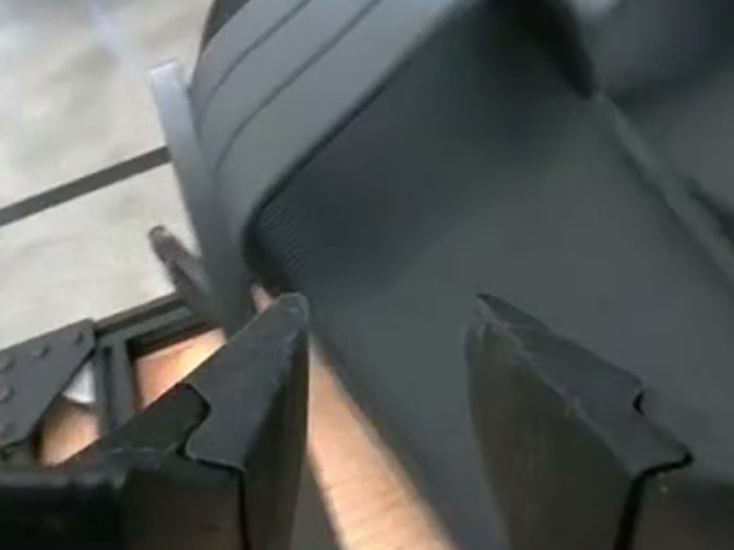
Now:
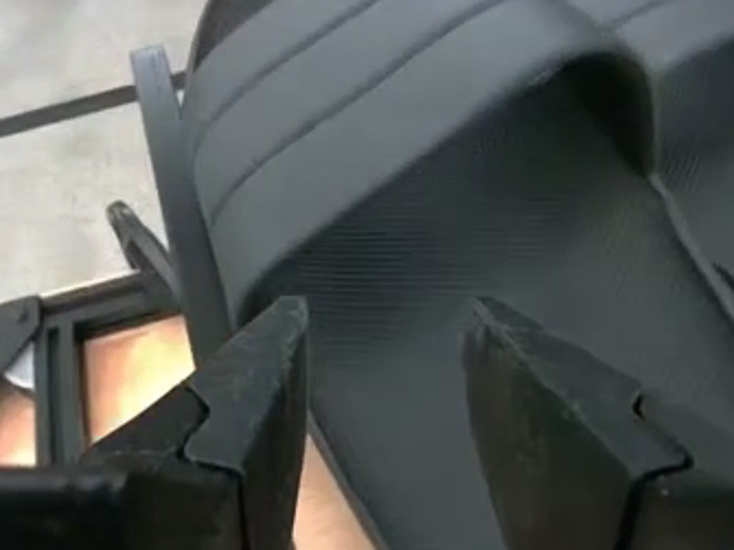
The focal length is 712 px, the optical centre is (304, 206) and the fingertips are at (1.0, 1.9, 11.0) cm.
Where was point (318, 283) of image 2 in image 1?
[314, 237]
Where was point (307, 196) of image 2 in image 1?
[293, 143]
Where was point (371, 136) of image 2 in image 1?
[333, 79]
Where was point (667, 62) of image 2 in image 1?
[603, 0]
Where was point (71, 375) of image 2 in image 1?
[126, 389]
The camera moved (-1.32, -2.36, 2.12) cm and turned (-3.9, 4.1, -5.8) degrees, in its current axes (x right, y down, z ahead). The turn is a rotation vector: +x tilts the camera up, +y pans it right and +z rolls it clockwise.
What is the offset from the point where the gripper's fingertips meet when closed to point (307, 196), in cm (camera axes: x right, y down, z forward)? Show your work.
In image 1: (293, 143)
Lens distortion: small
Without the rotation = (293, 143) rotated by (3.9, -4.1, 5.8) degrees = (251, 90)
Shift in y = 90 - 196 = -106 px
Pixels from centre = 90 - 206 = -116 px
Depth = (focal length · move down - pixels from centre · move ahead) / shift = (712 · (-2.36) - (-116) · 2.12) / (-106) = (-1680.32 - (-245.92)) / (-106) = -1434.4 / (-106) = 13.5 cm
Right of the camera = (x - centre x) · depth / focal length = (307 - 304) · 13.5 / 712 = 0.1 cm
Down from the camera = (y - centre y) · depth / focal length = (196 - 206) · 13.5 / 712 = -0.2 cm
Offset = (right, down, depth) - fingertips = (0.1, -0.2, 13.5) - (1.0, 1.9, 11.0) = (-0.9, -2.1, 2.5) cm
Would the fingertips close on that exact spot? no
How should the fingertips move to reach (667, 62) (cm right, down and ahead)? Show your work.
In image 1: (603, 0)
Lens distortion: small
Without the rotation = (603, 0) rotated by (3.9, -4.1, 5.8) degrees = (572, -18)
Shift in x = 572 - 667 = -95 px
Pixels from centre = 572 - 304 = 268 px
Depth = (focal length · move right - pixels from centre · move ahead) / shift = (712 · (-1.32) - 268 · 2.12) / (-95) = (-939.84 - 568.16) / (-95) = -1508 / (-95) = 15.9 cm
Right of the camera = (x - centre x) · depth / focal length = (667 - 304) · 15.9 / 712 = 8.1 cm
Down from the camera = (y - centre y) · depth / focal length = (62 - 206) · 15.9 / 712 = -3.2 cm
Offset = (right, down, depth) - fingertips = (8.1, -3.2, 15.9) - (1.0, 1.9, 11.0) = (7.1, -5.1, 4.9) cm
Would the fingertips close on that exact spot? no
